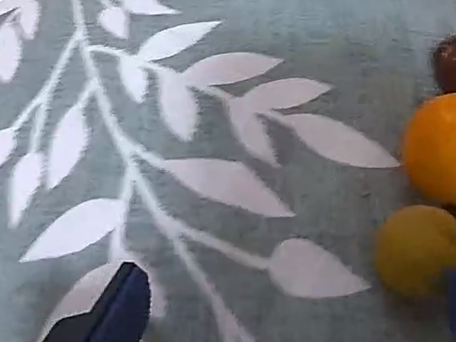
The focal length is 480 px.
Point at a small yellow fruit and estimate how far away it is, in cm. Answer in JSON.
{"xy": [422, 241], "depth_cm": 12.3}
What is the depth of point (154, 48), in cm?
19.6
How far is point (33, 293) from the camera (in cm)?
12.5
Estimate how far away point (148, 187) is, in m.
0.154
